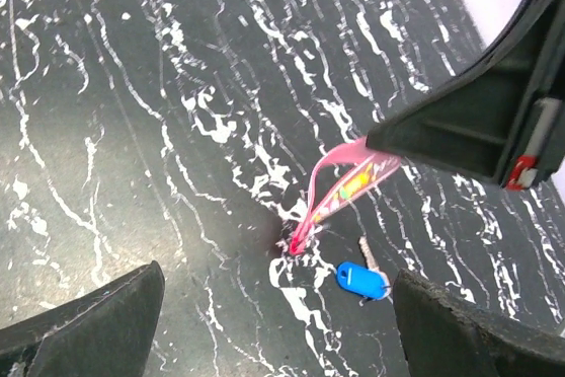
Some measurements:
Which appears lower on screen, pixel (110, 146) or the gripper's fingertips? the gripper's fingertips
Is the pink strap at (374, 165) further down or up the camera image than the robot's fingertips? up
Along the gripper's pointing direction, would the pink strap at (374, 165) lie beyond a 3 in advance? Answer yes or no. yes
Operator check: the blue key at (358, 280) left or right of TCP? right
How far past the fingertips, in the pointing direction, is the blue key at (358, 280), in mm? 89
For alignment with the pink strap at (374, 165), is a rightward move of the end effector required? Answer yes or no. yes
